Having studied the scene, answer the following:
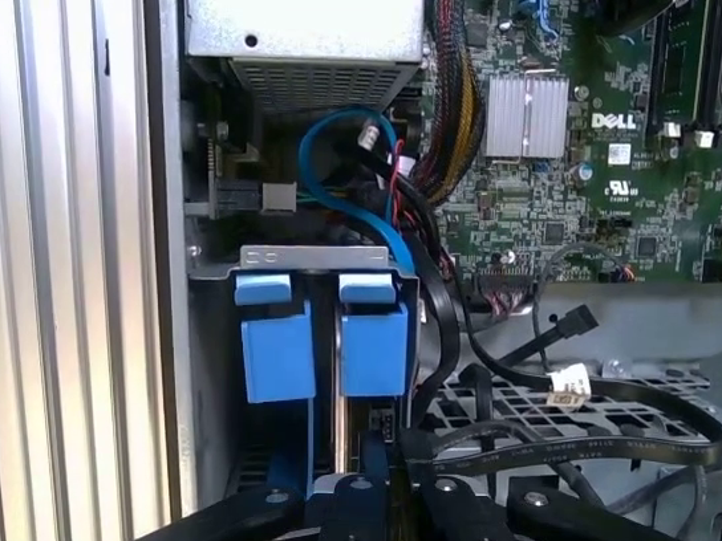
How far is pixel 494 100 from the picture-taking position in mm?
284

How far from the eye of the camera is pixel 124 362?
0.31m

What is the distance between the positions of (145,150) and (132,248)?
5.6 cm

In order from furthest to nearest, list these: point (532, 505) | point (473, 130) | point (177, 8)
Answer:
point (473, 130) > point (177, 8) > point (532, 505)

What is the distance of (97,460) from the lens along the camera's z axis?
31.2 centimetres

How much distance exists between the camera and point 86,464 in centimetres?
31.1

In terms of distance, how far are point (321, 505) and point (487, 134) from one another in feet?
0.75

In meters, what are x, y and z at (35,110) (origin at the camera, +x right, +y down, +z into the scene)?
(-0.178, -0.087, 0.283)

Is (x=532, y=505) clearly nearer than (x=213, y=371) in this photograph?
Yes

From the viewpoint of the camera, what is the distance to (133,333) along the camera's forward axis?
304mm

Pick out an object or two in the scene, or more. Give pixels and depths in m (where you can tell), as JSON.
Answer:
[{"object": "loose black wires", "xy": [641, 394]}, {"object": "disk", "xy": [376, 344], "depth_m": 0.161}]

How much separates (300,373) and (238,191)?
0.06 metres

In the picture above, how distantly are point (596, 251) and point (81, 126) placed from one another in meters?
0.30

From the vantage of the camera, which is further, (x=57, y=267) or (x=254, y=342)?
(x=57, y=267)

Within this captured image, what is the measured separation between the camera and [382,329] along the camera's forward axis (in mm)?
161

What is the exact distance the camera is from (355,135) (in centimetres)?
22.7

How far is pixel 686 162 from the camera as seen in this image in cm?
30.6

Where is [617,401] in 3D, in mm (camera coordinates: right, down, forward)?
(139, 71, 283)
